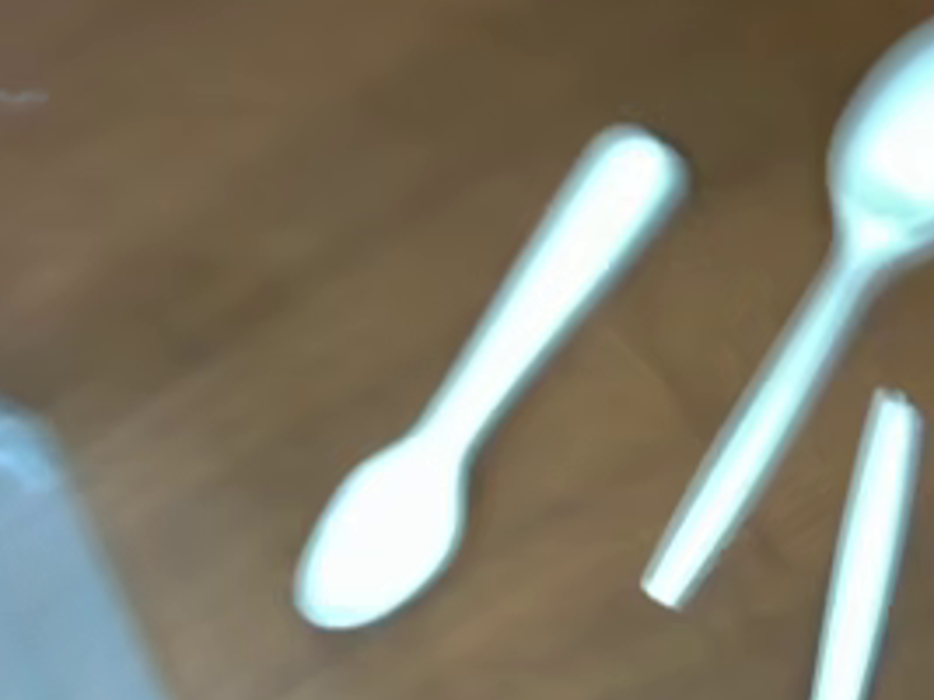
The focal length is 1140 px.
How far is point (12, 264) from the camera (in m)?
0.36
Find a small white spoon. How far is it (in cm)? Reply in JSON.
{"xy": [386, 533], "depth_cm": 31.1}
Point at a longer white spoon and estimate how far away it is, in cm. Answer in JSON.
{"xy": [932, 120], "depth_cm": 30.0}
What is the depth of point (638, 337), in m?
0.31
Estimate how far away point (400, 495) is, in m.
0.31
